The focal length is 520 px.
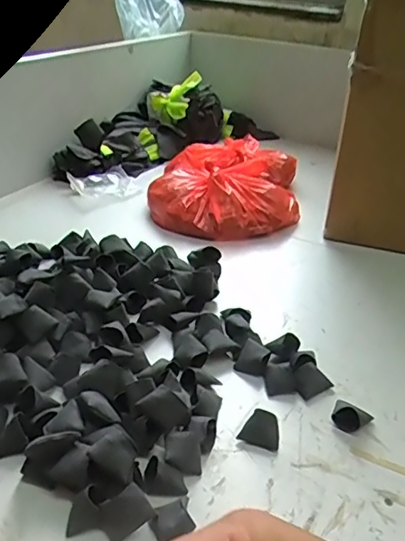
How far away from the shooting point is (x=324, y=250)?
0.93m

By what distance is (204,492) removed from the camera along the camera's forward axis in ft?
1.66

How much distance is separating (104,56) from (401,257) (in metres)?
0.81

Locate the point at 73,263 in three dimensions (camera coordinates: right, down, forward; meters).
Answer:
(-0.182, -0.010, 0.750)

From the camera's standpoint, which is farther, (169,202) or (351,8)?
(351,8)

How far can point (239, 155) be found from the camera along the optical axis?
3.723 ft

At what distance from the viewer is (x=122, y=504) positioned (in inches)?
18.08

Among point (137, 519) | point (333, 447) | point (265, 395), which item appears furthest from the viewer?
point (265, 395)

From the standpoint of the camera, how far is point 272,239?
3.254ft

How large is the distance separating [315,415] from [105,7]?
1.57m

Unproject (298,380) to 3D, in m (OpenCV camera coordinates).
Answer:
(0.117, 0.134, 0.628)

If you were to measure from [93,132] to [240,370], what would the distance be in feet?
2.40

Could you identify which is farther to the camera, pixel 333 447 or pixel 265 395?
pixel 265 395

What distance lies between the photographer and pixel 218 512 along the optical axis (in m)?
0.48

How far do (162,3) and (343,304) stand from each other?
1.01 m

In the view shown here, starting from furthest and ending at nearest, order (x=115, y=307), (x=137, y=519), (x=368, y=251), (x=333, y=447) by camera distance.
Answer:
(x=368, y=251) → (x=115, y=307) → (x=333, y=447) → (x=137, y=519)

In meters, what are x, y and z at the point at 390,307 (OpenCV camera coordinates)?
(0.293, 0.058, 0.802)

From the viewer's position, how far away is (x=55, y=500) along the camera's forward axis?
0.49 m

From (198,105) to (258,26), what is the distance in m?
0.35

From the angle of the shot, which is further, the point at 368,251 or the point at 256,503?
the point at 368,251

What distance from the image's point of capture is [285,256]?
90.8cm

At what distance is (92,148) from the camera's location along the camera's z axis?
3.853 ft

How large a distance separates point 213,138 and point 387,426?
3.119 feet
